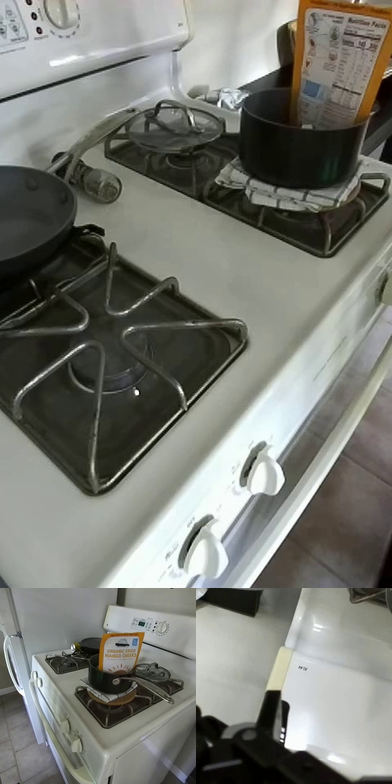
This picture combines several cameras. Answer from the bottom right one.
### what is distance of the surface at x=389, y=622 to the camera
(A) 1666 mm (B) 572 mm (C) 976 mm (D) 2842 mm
(B) 572 mm

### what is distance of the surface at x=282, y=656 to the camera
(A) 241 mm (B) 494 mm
(B) 494 mm

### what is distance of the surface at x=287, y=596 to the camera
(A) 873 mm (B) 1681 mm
(A) 873 mm

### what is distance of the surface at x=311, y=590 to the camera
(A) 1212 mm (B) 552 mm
(B) 552 mm

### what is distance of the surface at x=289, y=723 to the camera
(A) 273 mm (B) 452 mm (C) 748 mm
(B) 452 mm

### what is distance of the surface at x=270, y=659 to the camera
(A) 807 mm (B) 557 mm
(A) 807 mm

